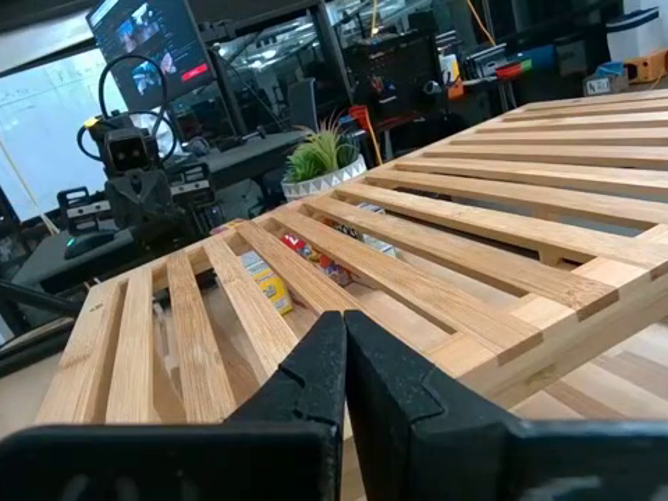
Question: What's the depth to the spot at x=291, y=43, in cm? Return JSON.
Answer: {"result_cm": 266.8}

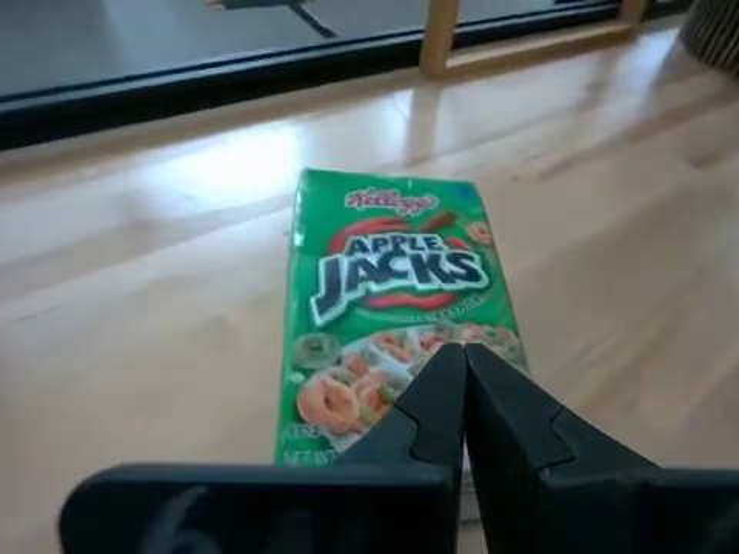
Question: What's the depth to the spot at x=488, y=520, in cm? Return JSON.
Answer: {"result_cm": 7.9}

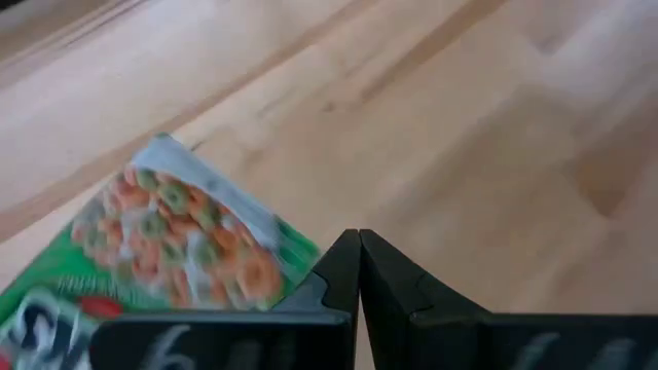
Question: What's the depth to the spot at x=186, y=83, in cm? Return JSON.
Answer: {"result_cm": 16.1}

